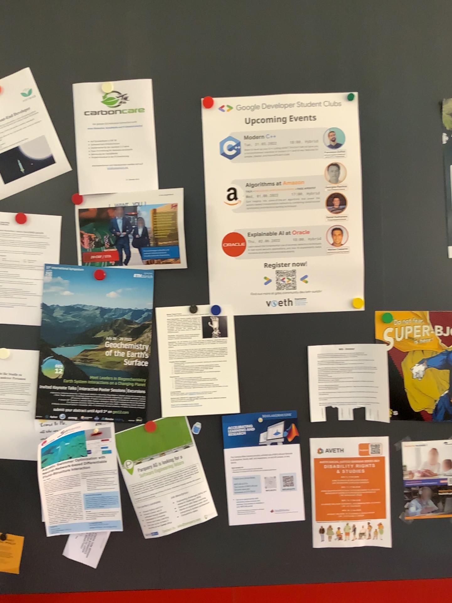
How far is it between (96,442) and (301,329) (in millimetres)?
629

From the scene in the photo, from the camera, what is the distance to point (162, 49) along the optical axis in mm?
1338

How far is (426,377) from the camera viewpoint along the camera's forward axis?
1325mm

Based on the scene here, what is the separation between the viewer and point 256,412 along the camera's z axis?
1355 millimetres

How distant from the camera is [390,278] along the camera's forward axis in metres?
1.35

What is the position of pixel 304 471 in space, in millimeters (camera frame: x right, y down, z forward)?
(212, 475, 1354)

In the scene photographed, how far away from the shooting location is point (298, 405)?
1.36 m

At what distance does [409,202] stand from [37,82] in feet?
3.43

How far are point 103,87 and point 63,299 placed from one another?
58 cm

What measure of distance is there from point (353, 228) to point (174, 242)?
48cm

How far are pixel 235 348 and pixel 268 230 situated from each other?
0.33m

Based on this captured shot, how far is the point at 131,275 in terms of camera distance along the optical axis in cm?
135

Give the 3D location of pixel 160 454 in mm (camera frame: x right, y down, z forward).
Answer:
(-175, 429, 1349)

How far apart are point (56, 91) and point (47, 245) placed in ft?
1.35

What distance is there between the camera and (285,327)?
1353mm

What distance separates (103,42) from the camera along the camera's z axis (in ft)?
4.39

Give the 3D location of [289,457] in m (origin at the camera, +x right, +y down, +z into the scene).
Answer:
(0.17, 0.44, 1.36)

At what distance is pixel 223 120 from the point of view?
4.40ft
